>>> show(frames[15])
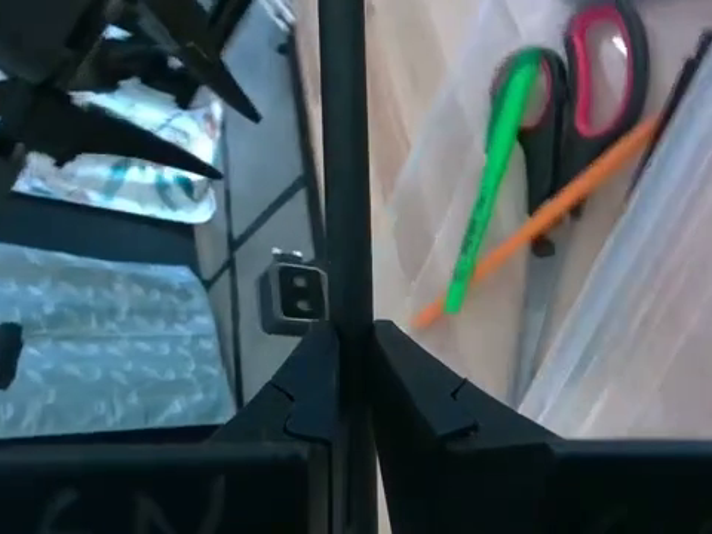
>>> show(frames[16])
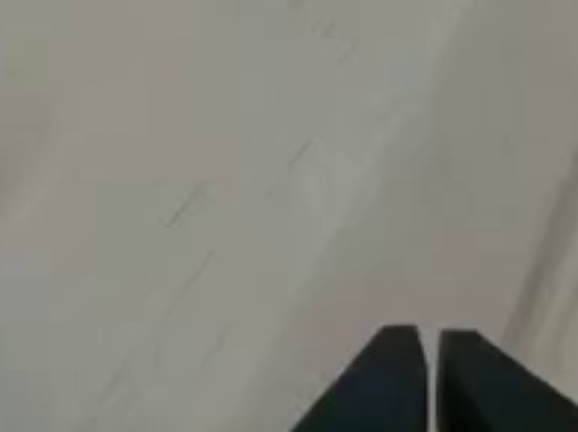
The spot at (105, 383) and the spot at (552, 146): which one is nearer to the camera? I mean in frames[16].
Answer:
The spot at (105, 383).
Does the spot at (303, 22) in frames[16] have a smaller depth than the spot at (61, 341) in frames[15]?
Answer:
Yes.
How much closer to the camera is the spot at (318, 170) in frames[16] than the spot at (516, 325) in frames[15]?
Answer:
3.6 inches.
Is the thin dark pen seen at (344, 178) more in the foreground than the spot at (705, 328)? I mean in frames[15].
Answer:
Yes.
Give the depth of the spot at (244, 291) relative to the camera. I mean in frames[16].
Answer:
5.7 inches.
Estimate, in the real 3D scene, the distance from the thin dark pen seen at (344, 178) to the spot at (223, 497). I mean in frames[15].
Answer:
2.9 inches.
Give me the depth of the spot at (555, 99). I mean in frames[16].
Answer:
6.9 inches.
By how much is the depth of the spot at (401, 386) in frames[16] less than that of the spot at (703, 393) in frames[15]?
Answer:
4.1 inches.
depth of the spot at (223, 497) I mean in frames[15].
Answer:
1.3 inches.
